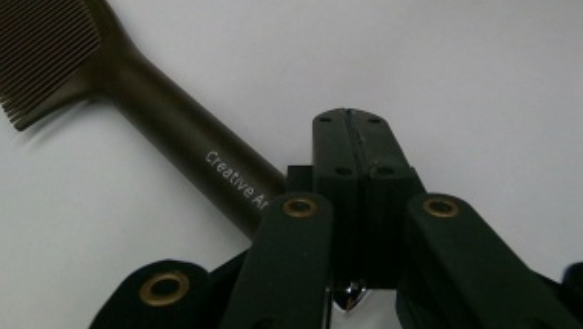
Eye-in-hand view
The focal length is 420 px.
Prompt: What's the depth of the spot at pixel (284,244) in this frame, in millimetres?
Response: About 64 millimetres

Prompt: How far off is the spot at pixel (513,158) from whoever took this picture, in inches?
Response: About 5.1 inches

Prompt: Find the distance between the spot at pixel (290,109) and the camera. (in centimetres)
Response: About 14.2 centimetres

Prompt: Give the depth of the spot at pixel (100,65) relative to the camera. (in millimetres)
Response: About 139 millimetres

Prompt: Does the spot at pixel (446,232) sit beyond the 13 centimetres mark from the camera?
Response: No

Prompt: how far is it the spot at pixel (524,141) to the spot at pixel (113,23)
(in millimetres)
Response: About 150 millimetres

